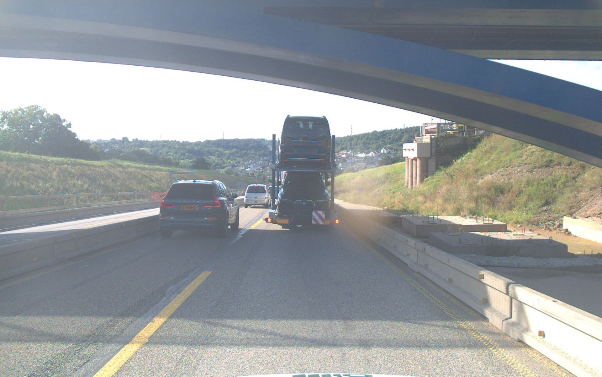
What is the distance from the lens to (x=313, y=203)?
1674cm

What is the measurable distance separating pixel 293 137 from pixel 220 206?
4.45m

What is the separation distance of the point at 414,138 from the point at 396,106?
95.9ft

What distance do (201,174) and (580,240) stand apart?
15.2 meters

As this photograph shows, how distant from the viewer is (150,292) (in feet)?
23.5

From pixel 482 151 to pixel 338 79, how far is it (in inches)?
938

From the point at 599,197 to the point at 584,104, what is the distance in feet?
38.6

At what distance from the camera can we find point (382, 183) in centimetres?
6857

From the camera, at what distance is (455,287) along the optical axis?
729cm

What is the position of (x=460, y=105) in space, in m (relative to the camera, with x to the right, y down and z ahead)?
(5.92, -2.91, 19.39)

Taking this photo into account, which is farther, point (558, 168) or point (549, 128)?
point (558, 168)

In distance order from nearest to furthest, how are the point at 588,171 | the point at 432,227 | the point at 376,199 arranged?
the point at 432,227, the point at 588,171, the point at 376,199

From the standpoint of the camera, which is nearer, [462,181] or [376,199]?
[462,181]

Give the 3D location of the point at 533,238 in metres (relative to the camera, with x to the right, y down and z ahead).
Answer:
(7.96, 1.76, 17.74)

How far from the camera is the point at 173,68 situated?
68.4 ft

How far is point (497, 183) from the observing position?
96.8 ft

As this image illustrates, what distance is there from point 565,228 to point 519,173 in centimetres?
860

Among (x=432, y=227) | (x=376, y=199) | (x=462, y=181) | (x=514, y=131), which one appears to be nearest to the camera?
(x=514, y=131)

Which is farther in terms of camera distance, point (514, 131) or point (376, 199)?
point (376, 199)

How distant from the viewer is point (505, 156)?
33964mm

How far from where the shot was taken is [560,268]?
9.65m

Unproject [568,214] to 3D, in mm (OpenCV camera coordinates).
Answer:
(11457, 1185, 22053)

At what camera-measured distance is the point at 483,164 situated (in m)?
36.1
